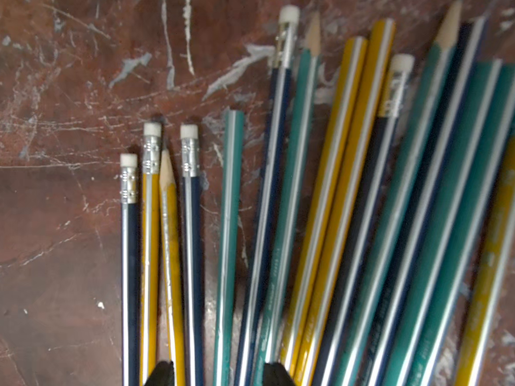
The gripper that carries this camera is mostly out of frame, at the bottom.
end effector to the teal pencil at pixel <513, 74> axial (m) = 0.040
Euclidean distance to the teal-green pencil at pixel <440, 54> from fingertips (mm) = 122
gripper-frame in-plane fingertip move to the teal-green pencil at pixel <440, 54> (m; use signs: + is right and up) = [0.073, 0.086]
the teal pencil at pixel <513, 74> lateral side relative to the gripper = right
